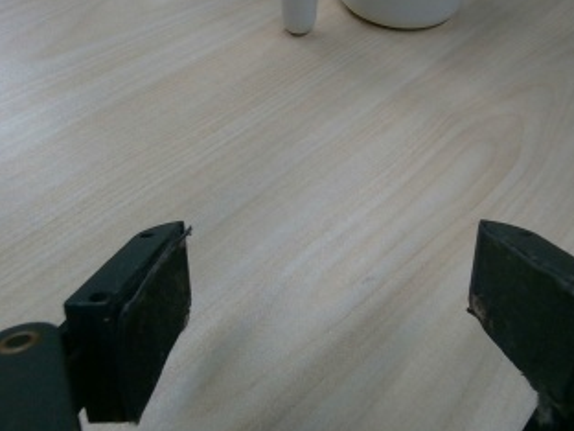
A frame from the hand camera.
Prompt: What's the distance from my viewpoint to the spot at (x=343, y=275)?
1: 13.4 cm 2: 41.4 cm 3: 72.8 cm 4: 23.6 cm
Response: 1

Prompt: Which sits further from the lens, the spot at (x=484, y=196) or the spot at (x=297, y=56)?
1: the spot at (x=297, y=56) 2: the spot at (x=484, y=196)
Response: 1

Prompt: Give me the depth of the spot at (x=361, y=349).
1: 28.7 cm 2: 7.8 cm 3: 12.1 cm 4: 18.6 cm
Response: 3

Prompt: What is the depth value of the spot at (x=545, y=161)?
1: 25.8 cm 2: 40.7 cm 3: 64.3 cm 4: 16.4 cm
Response: 4

